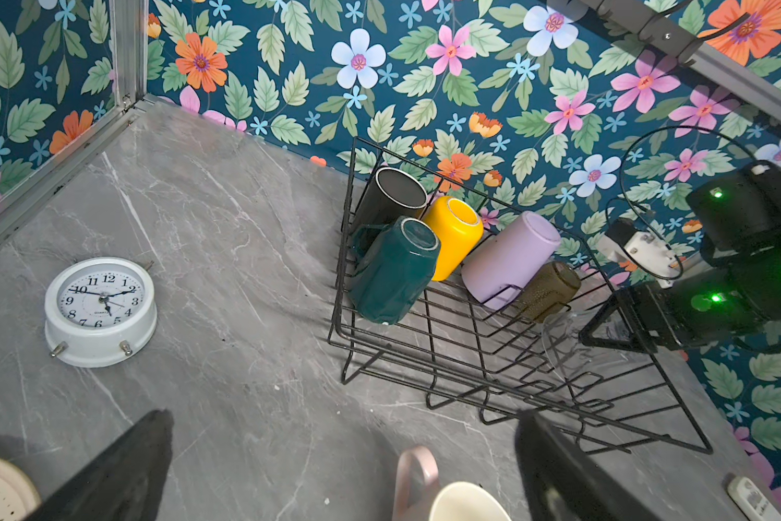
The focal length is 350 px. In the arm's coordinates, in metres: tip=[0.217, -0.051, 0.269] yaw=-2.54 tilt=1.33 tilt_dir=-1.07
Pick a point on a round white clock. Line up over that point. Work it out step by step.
Round white clock: at (99, 297)
Going straight down, the gripper lands: below the image
Gap right in the image ≈ -0.144 m
Gap up in the image ≈ 0.165 m
Image right, in the arm's axes = (cos(yaw), sin(yaw)) = (cos(-2.54), sin(-2.54)) = (-0.824, -0.566)
Image up, in the arm's axes = (-sin(yaw), cos(yaw)) = (0.566, -0.824)
Move = gap right * image right + gap up * image up = -0.144 * (-0.824, -0.566) + 0.165 * (0.566, -0.824) = (0.212, -0.054) m
Goal = tip + move = (0.217, -0.051) + (0.212, -0.054) = (0.429, -0.105) m
Length of the move = sqrt(0.212^2 + (-0.054)^2) = 0.219 m
Lined up already (within 0.02 m)? 0.219 >= 0.02, so no
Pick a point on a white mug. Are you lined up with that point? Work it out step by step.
White mug: at (457, 512)
Going straight down, the gripper lands: below the image
Gap right in the image ≈ 0.175 m
Gap up in the image ≈ 0.032 m
Image right, in the arm's axes = (cos(yaw), sin(yaw)) = (cos(-2.54), sin(-2.54)) = (-0.824, -0.566)
Image up, in the arm's axes = (-sin(yaw), cos(yaw)) = (0.566, -0.824)
Move = gap right * image right + gap up * image up = 0.175 * (-0.824, -0.566) + 0.032 * (0.566, -0.824) = (-0.126, -0.125) m
Goal = tip + move = (0.217, -0.051) + (-0.126, -0.125) = (0.091, -0.176) m
Length of the move = sqrt((-0.126)^2 + (-0.125)^2) = 0.177 m
Lined up (within 0.02 m)? 0.177 >= 0.02, so no
